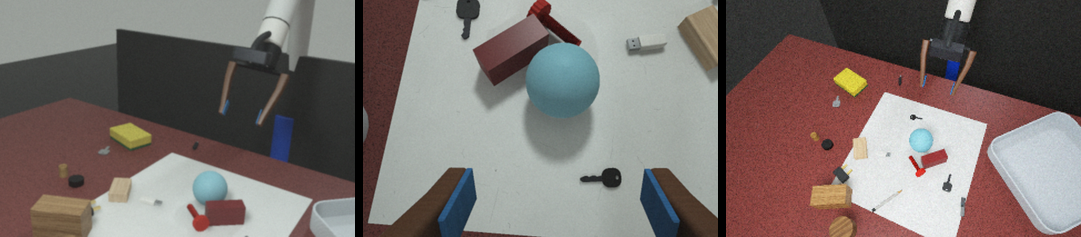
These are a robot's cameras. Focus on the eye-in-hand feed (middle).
[request] How far is it from the fingertips to the key at <605, 178>?
[reply] 0.156m
[request] Which horizontal and vertical shift centers the end effector on the ball?
[reply] right: 0.004m; up: 0.014m
[request] Is the bolt on the left or right of the gripper as seen in the photo?
[reply] left
